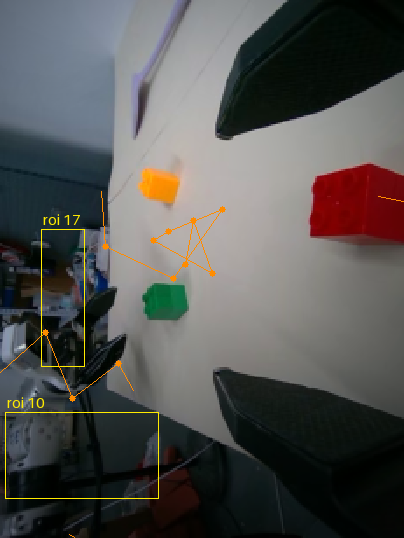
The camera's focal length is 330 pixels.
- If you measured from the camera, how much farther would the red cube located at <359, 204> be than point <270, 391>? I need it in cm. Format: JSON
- {"value_cm": 6.1}
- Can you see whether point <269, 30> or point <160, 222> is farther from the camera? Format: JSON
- {"value": "point <160, 222>"}
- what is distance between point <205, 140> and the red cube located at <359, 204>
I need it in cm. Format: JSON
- {"value_cm": 25.3}
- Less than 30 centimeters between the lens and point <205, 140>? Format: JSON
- {"value": false}
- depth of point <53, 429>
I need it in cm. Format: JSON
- {"value_cm": 38.3}
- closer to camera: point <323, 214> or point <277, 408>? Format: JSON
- {"value": "point <277, 408>"}
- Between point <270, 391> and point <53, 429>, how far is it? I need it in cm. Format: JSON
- {"value_cm": 38.8}
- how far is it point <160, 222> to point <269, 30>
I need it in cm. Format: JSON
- {"value_cm": 39.9}
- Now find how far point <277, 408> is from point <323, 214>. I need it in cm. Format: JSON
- {"value_cm": 11.2}
